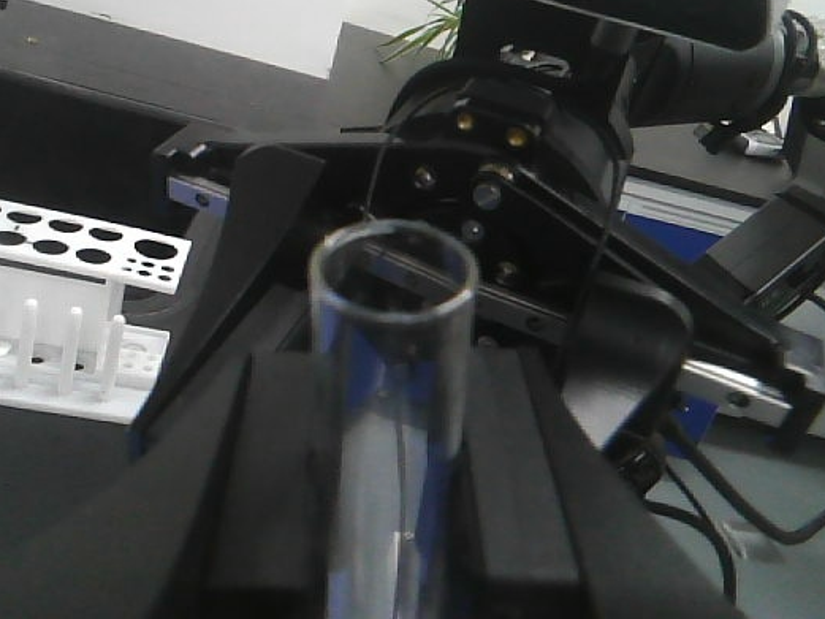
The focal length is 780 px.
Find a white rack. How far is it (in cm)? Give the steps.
Position in the image: (10, 287)
Endpoints: (8, 404), (43, 209)
Apparent size = √((43 - 8)² + (404 - 209)²) = 198 px
Real size ≈ 13.7 cm
Depth = focal length · real size / apparent size = 780 · 13.7 / 198 = 54.0 cm
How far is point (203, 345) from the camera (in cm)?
17.5
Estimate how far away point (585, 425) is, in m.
0.162
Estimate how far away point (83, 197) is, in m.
1.147
